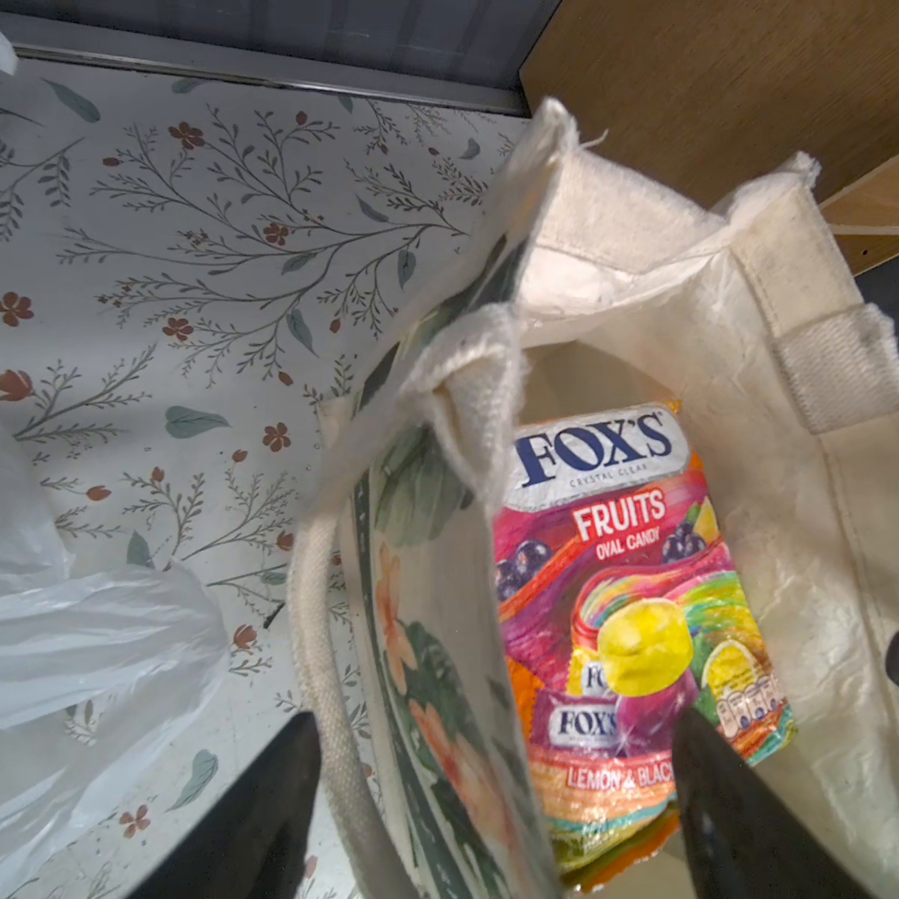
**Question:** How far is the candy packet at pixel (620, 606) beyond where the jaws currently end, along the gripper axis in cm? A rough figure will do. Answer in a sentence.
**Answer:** Along where the gripper points, the separation between its tips and the candy packet at pixel (620, 606) is 7 cm.

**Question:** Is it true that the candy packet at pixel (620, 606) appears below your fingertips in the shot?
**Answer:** No.

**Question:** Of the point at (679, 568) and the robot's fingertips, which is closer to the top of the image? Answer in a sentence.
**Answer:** The point at (679, 568) is closer to the top edge than the robot's fingertips.

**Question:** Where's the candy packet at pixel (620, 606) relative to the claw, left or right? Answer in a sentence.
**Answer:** The candy packet at pixel (620, 606) lies to the gripper's right.

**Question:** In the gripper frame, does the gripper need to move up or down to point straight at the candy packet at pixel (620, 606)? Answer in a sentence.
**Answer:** In the gripper frame, pointing straight at the candy packet at pixel (620, 606) requires the gripper to move down.

